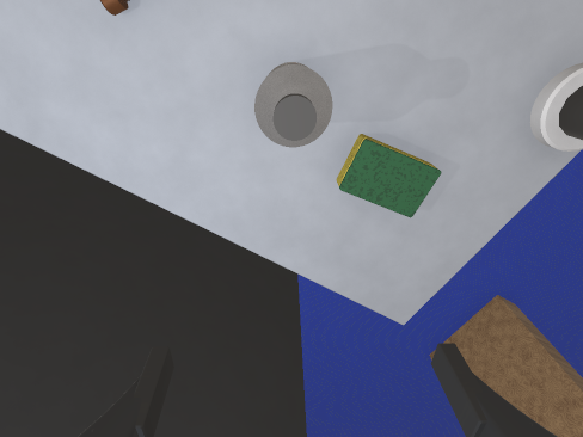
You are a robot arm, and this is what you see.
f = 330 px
In terms of distance to the camera, between point column 208, row 31 and the bottle at pixel column 294, row 106 the larger belongs to point column 208, row 31.
The distance from the sponge at pixel column 386, row 176 to the bottle at pixel column 294, row 106 is 18.9 cm.
Seen from the camera, point column 179, row 358 lies at a depth of 61.0 cm.
The distance from the camera to the sponge at pixel column 386, row 176 is 38.0 cm.
Of point column 400, row 171 and point column 103, row 346, the one farther from the camera is point column 103, row 346.
Seen from the camera, point column 465, row 272 lies further off than point column 129, row 338 by about 80.6 cm.
In camera coordinates, point column 109, row 268 has a depth of 69.2 cm.
Between point column 109, row 268 and point column 208, row 31, the distance is 55.4 cm.
